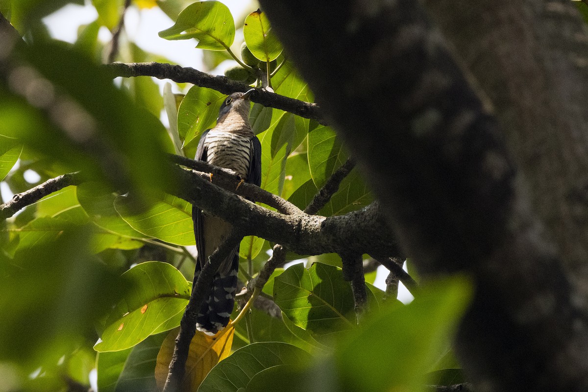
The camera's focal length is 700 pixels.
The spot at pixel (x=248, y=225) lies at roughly 71.8 cm from the camera.
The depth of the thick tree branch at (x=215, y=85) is 76.2 cm.
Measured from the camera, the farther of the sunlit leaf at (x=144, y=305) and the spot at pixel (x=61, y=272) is the sunlit leaf at (x=144, y=305).
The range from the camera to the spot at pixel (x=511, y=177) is 42.0 cm.
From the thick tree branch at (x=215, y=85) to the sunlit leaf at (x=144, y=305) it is 26.9 cm.
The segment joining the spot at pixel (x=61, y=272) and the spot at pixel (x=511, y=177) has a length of 26.4 cm.
